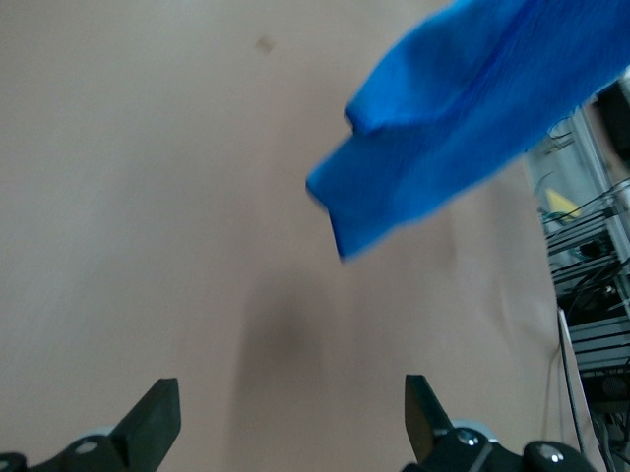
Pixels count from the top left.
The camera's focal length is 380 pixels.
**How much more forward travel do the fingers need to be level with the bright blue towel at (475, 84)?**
3 inches

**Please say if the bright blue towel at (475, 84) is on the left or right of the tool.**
Right

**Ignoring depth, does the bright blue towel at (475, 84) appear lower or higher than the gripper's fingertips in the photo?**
Higher

